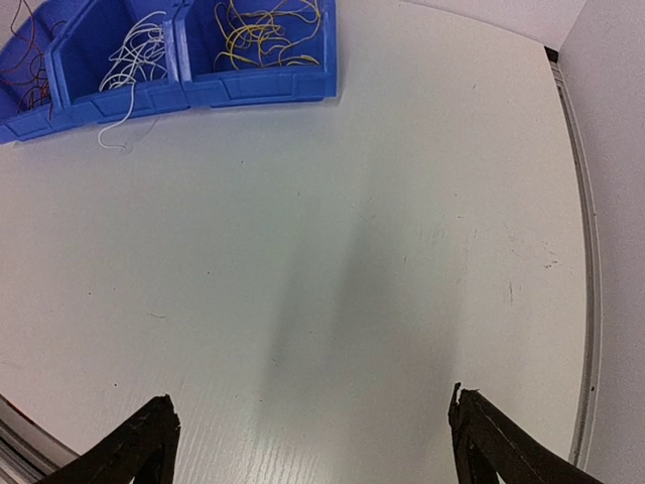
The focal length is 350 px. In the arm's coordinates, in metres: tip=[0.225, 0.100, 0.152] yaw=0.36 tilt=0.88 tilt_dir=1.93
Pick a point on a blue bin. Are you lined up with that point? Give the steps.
Blue bin: at (218, 86)
Where the gripper would land if lowered vertically: (316, 401)
Error right in the picture ≈ -0.090 m
Error up in the picture ≈ 0.277 m
Picture right, in the arm's axes = (cos(yaw), sin(yaw)) = (cos(0.36), sin(0.36)) = (0.936, 0.352)
Picture up, in the arm's axes = (-sin(yaw), cos(yaw)) = (-0.352, 0.936)
Move = error right × picture right + error up × picture up = -0.090 × (0.936, 0.352) + 0.277 × (-0.352, 0.936) = (-0.182, 0.228) m
Target = tip + move = (0.225, 0.100) + (-0.182, 0.228) = (0.043, 0.328) m
Distance to move = √((-0.182)² + 0.228²) = 0.292 m
Lined up (within 0.02 m)? 0.292 ≥ 0.02, so no
